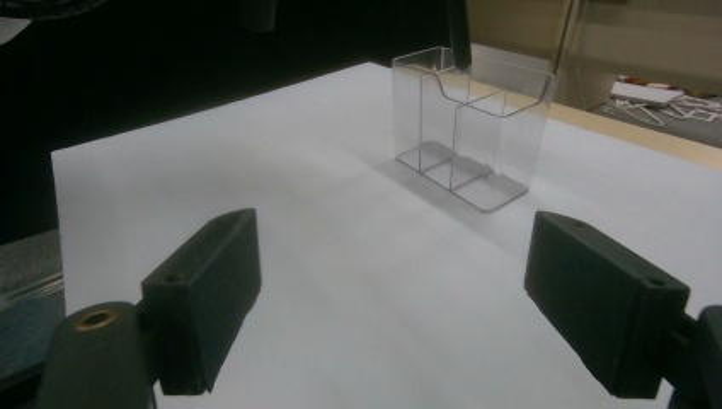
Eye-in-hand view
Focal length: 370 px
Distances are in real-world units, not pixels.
Give an estimate of the distance between point (545, 167) and point (441, 169). Use a full sentence.
Point (441, 169) lies at a distance from point (545, 167) of about 11.0 centimeters.

Give an estimate of the distance between point (235, 169) and point (528, 51). Use a full sentence.
Point (528, 51) lies at a distance from point (235, 169) of about 171.7 centimeters.

Give an estimate of the distance between point (683, 270) and point (206, 79). Use a full sentence.
Point (206, 79) lies at a distance from point (683, 270) of about 112.9 centimeters.

the depth at point (683, 270)? Use a full sentence.
Seen from the camera, point (683, 270) lies at a depth of 24.7 centimeters.

Does point (206, 79) appear closer to the camera than point (528, 51) in this picture?
Yes.

